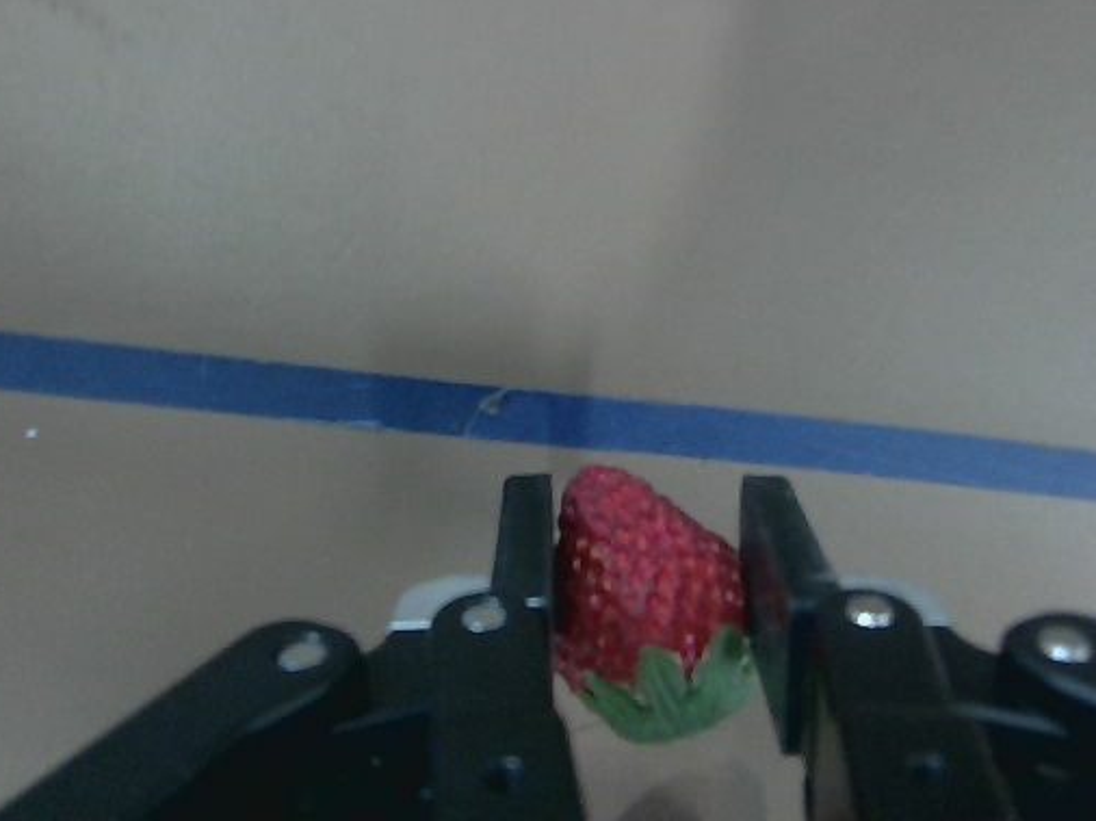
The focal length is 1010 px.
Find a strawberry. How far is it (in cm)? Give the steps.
Pixel: (653, 648)
Edges: (654, 492), (654, 741)
Apparent size = 741 − 492 = 249 px
Actual size ≈ 3.5 cm
Depth = focal length × actual size ÷ apparent size = 1010 × 3.5 ÷ 249 = 14.2 cm
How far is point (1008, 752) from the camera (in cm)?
9.9
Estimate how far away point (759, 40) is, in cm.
15.6
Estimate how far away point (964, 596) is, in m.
0.191
